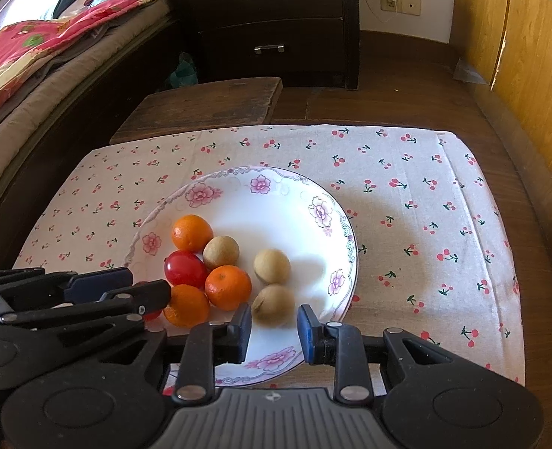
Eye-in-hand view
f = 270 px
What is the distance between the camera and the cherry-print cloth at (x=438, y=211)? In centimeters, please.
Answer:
23.3cm.
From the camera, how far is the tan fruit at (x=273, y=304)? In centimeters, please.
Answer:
18.0cm.
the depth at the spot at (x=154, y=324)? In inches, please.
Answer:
7.5in.
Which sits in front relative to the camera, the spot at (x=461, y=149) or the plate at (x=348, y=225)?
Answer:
The plate at (x=348, y=225).
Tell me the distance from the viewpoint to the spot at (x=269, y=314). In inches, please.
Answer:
7.1in.
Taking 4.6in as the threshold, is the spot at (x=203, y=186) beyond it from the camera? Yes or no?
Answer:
Yes.
